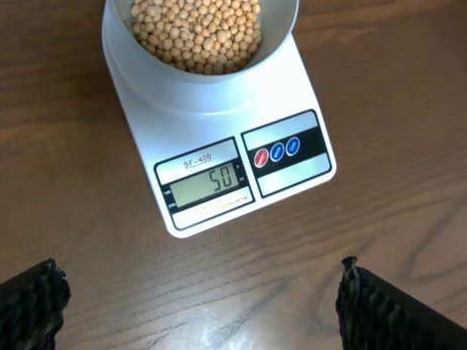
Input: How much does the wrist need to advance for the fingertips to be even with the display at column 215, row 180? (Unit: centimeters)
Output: 15.6
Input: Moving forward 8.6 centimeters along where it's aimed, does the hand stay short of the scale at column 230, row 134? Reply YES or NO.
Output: YES
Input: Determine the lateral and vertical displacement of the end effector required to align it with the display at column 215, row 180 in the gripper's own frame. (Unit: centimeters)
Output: right: 0.8; down: 4.9
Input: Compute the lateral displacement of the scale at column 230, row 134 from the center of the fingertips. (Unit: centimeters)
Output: right: 2.0
